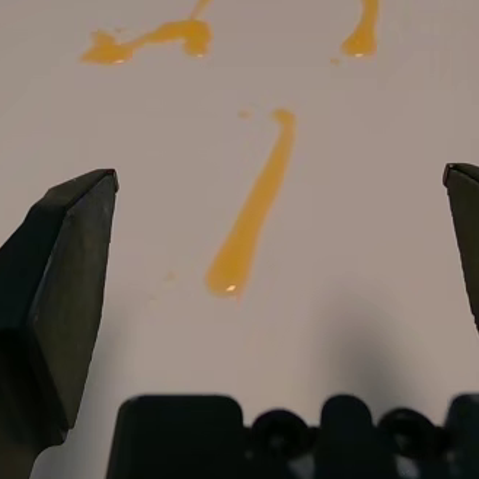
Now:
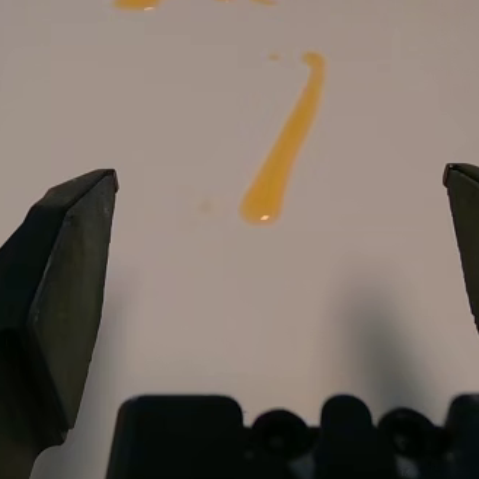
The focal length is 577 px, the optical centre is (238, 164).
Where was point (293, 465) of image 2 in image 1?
on the gripper
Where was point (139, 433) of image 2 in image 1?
on the gripper
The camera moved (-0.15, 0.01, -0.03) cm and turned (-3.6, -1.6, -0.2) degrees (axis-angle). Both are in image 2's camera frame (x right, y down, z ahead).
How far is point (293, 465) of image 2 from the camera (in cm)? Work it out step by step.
Match in image 1: it moves with the camera, so can't triangulate
Depth ≈ 6.2 cm
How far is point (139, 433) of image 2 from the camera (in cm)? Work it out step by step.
Match in image 1: it moves with the camera, so can't triangulate
Depth ≈ 6.5 cm
